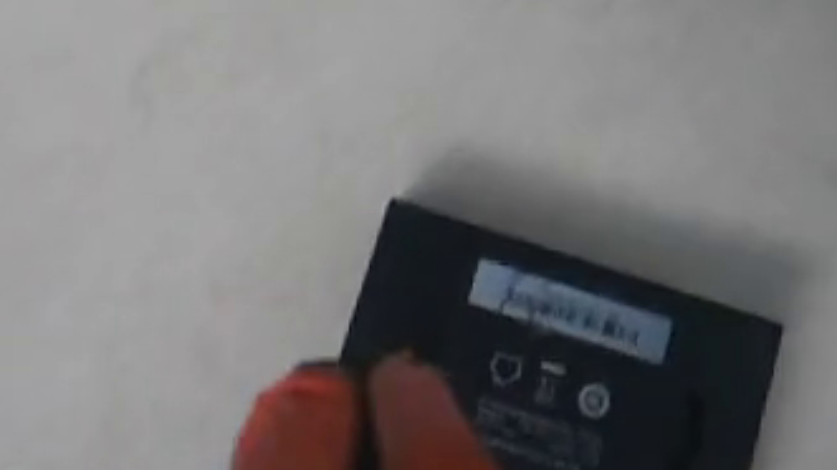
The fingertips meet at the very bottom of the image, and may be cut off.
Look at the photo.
The gripper's remaining advance to be level with the small white label strip located at (x=570, y=314) is 0.121 m.
To be in line with the small white label strip located at (x=570, y=314), the fingertips should slide 0.042 m to the right.
